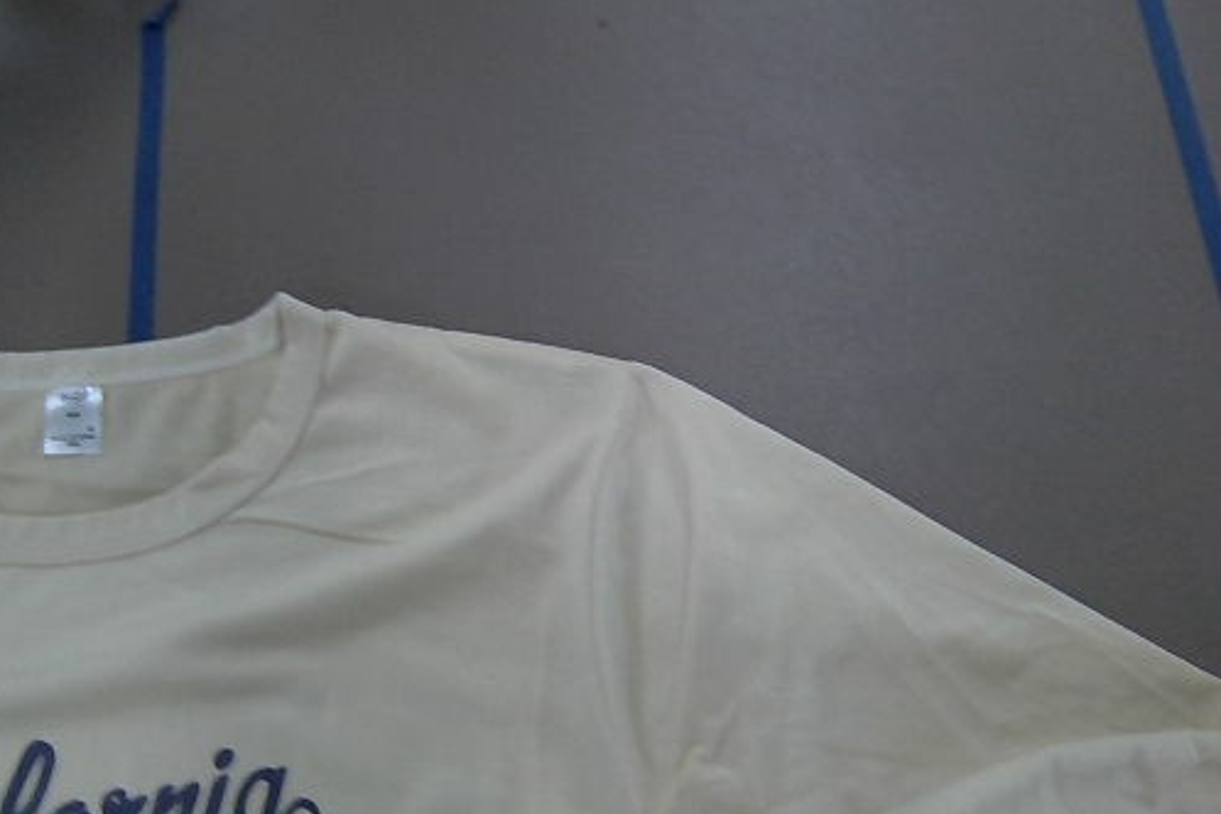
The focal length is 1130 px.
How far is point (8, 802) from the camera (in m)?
0.378
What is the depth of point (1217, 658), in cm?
36.6
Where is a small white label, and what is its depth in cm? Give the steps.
Pixel: (72, 432)
Endpoints: (73, 388), (73, 454)
Span in the image = 454 - 388 = 66 px
True span: about 2.6 cm
Distance from the camera = focal length * true span / span in the image = 1130 * 2.6 / 66 = 44.5 cm
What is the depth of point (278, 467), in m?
0.409
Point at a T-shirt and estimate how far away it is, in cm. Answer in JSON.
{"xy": [295, 690], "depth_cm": 38.3}
